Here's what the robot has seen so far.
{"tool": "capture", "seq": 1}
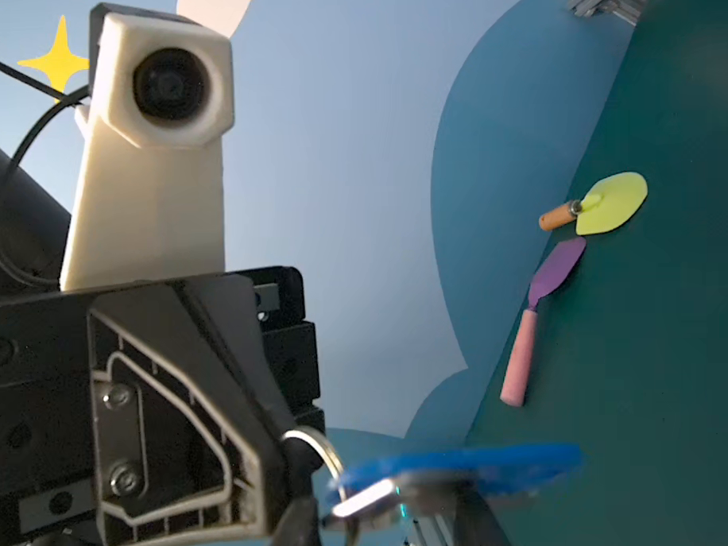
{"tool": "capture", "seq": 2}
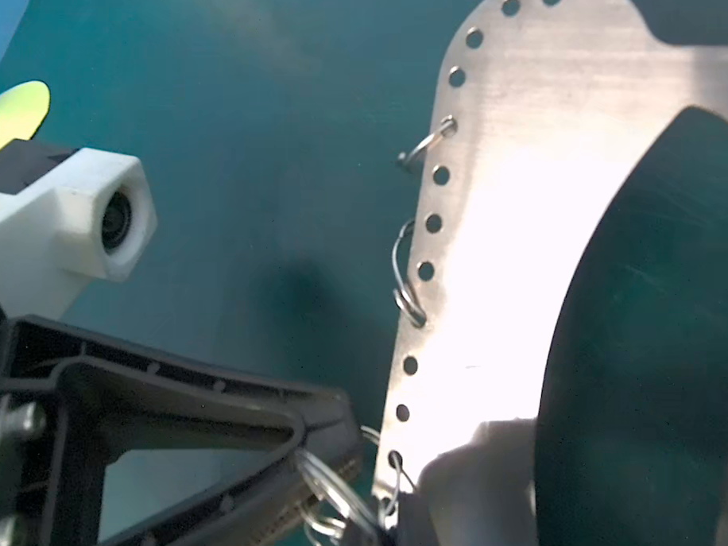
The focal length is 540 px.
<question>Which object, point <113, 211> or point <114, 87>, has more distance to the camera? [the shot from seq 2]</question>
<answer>point <114, 87></answer>
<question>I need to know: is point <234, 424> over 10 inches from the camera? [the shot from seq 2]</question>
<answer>No</answer>
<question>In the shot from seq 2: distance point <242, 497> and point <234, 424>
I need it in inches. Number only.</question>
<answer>0.8</answer>
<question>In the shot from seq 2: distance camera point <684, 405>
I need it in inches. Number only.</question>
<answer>4.3</answer>
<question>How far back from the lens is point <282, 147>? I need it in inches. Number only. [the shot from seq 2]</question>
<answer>8.3</answer>
